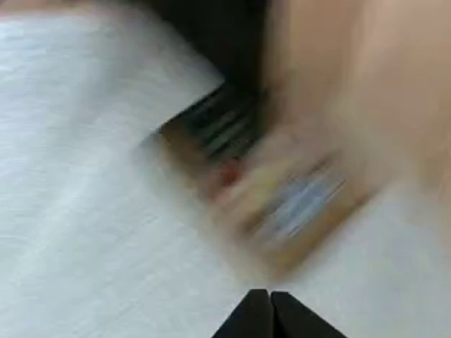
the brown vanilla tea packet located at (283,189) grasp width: 8.1 centimetres
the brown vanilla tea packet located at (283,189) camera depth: 19.7 centimetres
